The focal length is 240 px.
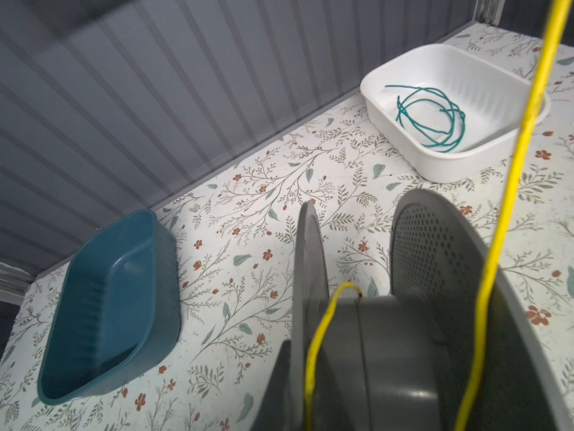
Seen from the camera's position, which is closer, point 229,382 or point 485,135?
point 229,382

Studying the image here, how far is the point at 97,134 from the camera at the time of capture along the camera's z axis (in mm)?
452

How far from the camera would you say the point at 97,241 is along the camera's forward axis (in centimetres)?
44.4

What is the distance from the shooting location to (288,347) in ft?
0.286

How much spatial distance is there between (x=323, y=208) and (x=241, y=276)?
159 mm

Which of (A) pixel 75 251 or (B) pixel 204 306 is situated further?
(A) pixel 75 251

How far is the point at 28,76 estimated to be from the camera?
0.375 m

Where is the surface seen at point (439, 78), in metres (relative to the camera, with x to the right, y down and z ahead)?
(0.275, -0.231, 0.421)

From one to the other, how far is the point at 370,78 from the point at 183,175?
0.429 metres

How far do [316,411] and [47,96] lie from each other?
1.802 ft

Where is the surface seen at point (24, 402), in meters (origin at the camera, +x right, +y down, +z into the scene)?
(-0.393, 0.262, 0.386)

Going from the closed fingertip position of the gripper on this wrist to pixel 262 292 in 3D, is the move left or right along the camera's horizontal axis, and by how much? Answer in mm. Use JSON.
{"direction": "left", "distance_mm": 38}

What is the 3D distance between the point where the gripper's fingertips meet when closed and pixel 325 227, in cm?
27.6

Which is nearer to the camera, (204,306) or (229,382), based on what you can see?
(229,382)

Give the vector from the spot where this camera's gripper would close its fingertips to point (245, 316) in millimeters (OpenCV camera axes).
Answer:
(-60, 77, 238)

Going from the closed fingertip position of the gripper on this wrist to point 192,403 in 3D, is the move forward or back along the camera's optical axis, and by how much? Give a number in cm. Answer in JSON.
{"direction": "forward", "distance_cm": 20.3}

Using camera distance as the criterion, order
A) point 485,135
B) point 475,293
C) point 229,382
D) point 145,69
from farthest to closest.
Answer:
point 145,69, point 485,135, point 229,382, point 475,293

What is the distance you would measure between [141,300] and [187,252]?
97 millimetres

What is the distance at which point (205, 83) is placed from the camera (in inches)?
17.90

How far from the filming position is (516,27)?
1.639ft

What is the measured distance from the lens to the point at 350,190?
1.254 feet

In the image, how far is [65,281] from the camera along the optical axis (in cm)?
39.9

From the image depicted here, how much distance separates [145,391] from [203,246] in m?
0.197

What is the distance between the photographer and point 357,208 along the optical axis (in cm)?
36.0

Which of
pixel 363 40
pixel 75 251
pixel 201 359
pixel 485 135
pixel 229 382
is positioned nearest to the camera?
pixel 229 382

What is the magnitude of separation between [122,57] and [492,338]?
52.8 cm

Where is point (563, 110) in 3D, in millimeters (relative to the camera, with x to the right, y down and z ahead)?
(397, -141, 324)
